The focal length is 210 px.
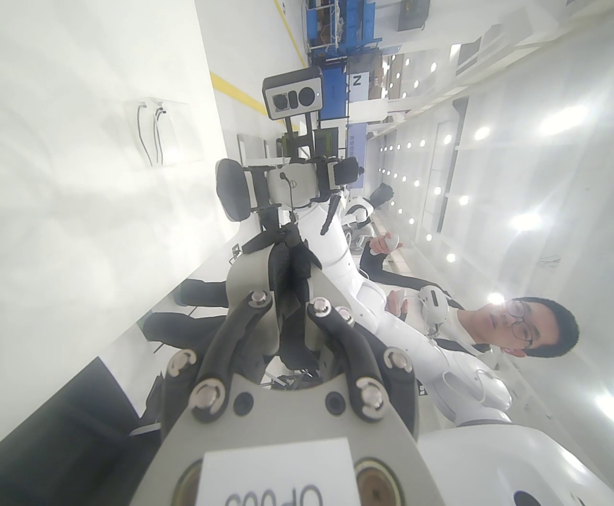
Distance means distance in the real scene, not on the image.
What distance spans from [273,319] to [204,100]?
57.5 centimetres

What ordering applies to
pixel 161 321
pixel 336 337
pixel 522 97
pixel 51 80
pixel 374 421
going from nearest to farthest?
pixel 374 421 → pixel 336 337 → pixel 51 80 → pixel 161 321 → pixel 522 97

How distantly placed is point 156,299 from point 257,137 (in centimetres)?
239.5

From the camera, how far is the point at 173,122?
1.304 ft

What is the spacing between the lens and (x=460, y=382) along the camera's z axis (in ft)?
1.479

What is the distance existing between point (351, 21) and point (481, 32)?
2399 mm

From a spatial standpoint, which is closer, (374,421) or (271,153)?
(374,421)

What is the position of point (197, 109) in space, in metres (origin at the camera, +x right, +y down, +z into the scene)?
(-0.212, -0.308, 0.462)

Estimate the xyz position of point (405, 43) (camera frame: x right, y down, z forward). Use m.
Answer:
(2.222, -4.197, 4.309)

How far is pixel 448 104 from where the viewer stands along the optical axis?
5257mm

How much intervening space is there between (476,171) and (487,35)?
2396 mm

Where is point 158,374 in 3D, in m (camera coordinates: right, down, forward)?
(-0.507, 0.457, 0.789)

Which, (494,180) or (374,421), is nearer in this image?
(374,421)

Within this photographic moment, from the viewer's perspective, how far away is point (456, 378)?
0.458 metres

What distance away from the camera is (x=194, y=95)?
453mm

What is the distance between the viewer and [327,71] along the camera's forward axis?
4904 mm

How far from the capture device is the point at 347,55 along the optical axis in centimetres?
469.9

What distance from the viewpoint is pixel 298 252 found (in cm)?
13.8

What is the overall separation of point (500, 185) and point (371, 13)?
13.528 feet

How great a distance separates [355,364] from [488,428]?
0.469 meters

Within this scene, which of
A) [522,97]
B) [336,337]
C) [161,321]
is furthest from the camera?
[522,97]

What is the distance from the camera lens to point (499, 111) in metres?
4.116
